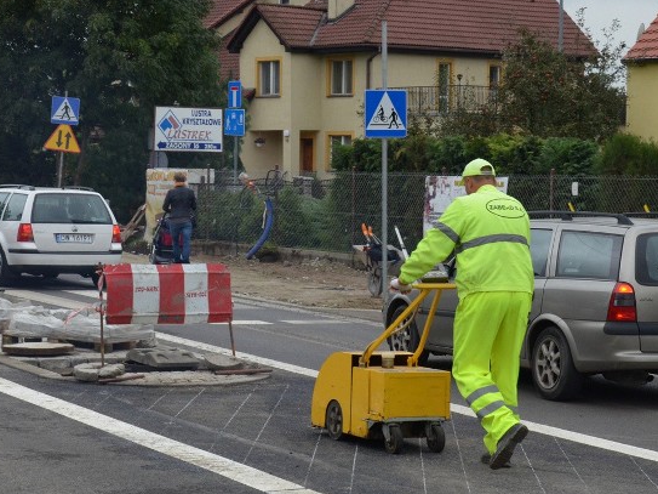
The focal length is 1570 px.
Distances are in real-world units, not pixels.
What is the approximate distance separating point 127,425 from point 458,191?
14.8 m

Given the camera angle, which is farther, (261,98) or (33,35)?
(261,98)

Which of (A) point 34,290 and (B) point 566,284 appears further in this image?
(A) point 34,290

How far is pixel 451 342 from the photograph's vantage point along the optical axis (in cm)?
1424

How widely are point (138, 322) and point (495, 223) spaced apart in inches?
199

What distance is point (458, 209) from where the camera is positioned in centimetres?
978

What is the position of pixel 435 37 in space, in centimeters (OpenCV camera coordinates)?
(384, -755, 5667)

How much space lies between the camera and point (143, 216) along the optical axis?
35.5 metres

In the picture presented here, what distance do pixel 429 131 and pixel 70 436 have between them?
69.7 feet

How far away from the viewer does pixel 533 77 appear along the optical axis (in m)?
30.9

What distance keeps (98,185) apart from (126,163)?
3.00ft

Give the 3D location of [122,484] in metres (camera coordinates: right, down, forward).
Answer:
(-1.14, 1.31, 8.63)

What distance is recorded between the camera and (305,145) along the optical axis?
59.2 meters

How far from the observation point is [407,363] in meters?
10.2

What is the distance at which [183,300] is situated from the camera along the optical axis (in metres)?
14.1

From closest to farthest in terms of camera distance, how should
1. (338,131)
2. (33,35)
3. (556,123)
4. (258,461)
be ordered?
(258,461) → (556,123) → (33,35) → (338,131)

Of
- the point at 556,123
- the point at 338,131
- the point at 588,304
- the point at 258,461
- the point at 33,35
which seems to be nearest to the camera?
the point at 258,461

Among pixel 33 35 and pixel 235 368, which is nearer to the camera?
pixel 235 368

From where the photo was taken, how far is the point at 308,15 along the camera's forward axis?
58.8 meters

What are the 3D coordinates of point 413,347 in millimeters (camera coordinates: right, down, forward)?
(814, 964, 15006)

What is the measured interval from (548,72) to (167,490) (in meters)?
23.7

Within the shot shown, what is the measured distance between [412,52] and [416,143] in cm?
2842

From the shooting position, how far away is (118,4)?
3971 centimetres
